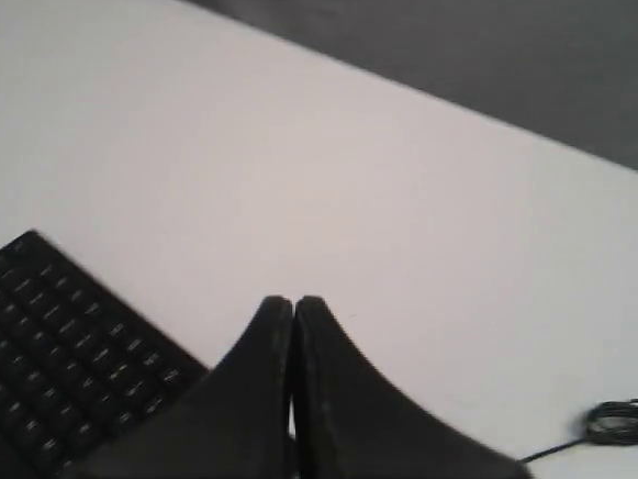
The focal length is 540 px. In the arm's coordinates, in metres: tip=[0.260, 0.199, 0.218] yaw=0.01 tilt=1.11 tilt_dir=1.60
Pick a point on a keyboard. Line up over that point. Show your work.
Keyboard: at (51, 368)
Spot straight below the gripper: below the image
Gap right in the image ≈ -0.164 m
Gap up in the image ≈ 0.117 m
Image right, in the arm's axes = (cos(yaw), sin(yaw)) = (cos(0.01), sin(0.01)) = (1.000, 0.010)
Image up, in the arm's axes = (-sin(yaw), cos(yaw)) = (-0.010, 1.000)
Move = gap right × image right + gap up × image up = -0.164 × (1.000, 0.010) + 0.117 × (-0.010, 1.000) = (-0.165, 0.115) m
Target = tip + move = (0.260, 0.199) + (-0.165, 0.115) = (0.095, 0.314) m
Length of the move = √((-0.165)² + 0.115²) = 0.201 m
Lined up before moving (within 0.02 m)? 0.201 ≥ 0.02, so no
